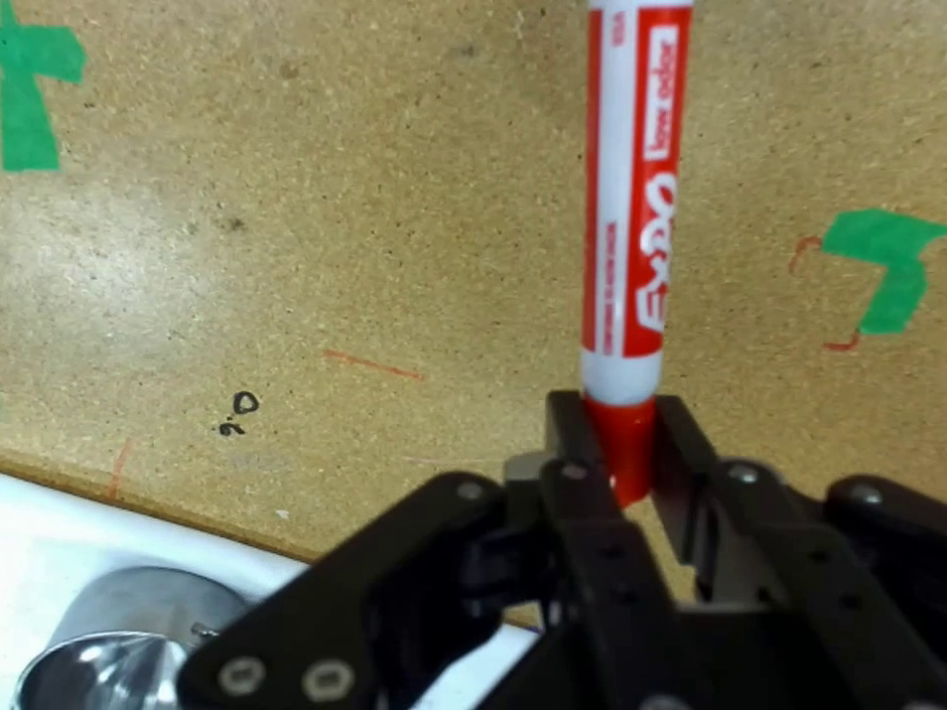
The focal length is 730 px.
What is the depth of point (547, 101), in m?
0.318
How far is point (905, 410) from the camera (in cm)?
42.2
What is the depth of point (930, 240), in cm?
37.1
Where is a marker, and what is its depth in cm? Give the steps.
Location: (633, 195)
Edges: (585, 246), (670, 252)
Size in pixels = sqrt((670 - 585)**2 + (252 - 246)**2) = 85 px
Real size ~ 1.7 cm
Distance from the camera = focal length * real size / size in pixels = 730 * 1.7 / 85 = 14.6 cm
